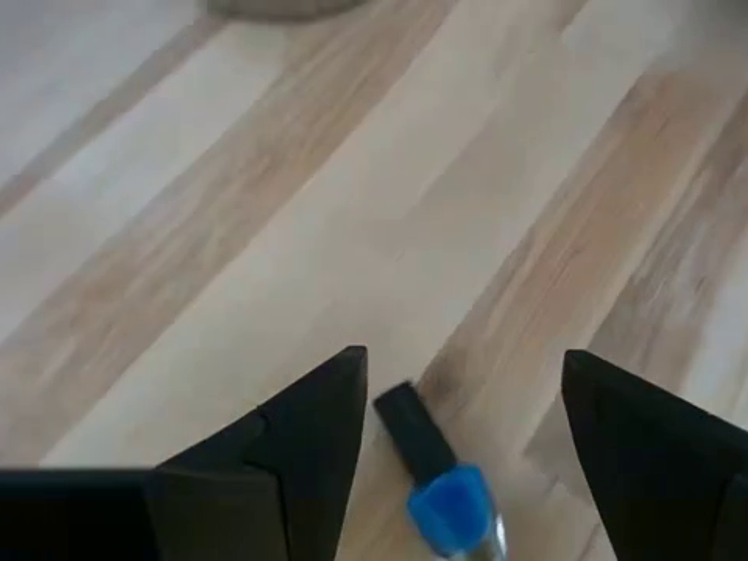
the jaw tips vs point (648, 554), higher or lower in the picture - Higher.
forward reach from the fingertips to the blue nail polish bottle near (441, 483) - 33 millimetres.
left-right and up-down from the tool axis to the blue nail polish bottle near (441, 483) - Left 3 millimetres / down 61 millimetres.
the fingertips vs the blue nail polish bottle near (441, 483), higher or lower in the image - Higher.
